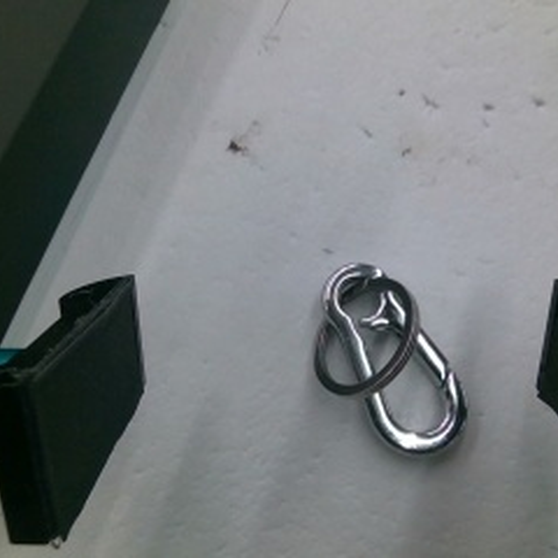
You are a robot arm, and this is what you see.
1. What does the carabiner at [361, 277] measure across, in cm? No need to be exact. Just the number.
3
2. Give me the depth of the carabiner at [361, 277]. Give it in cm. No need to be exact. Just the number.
13
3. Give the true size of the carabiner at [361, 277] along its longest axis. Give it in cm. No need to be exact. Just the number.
5
